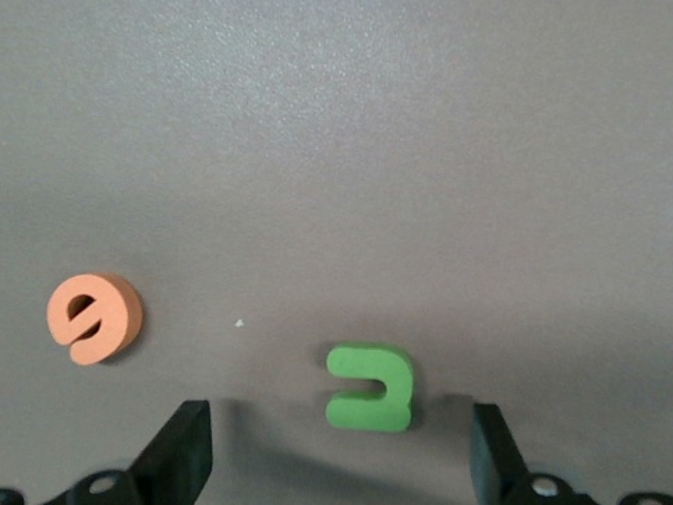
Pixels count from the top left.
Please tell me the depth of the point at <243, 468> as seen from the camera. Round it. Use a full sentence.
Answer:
Measured from the camera, the point at <243, 468> is 17 cm away.
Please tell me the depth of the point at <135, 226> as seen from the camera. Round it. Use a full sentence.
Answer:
Measured from the camera, the point at <135, 226> is 17 cm away.
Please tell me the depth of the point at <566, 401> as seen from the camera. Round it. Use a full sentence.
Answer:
Measured from the camera, the point at <566, 401> is 15 cm away.
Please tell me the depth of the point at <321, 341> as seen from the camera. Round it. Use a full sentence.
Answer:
Measured from the camera, the point at <321, 341> is 16 cm away.
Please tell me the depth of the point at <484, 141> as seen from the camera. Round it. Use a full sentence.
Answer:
Measured from the camera, the point at <484, 141> is 15 cm away.
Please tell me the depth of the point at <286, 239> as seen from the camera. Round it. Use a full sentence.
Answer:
Measured from the camera, the point at <286, 239> is 16 cm away.
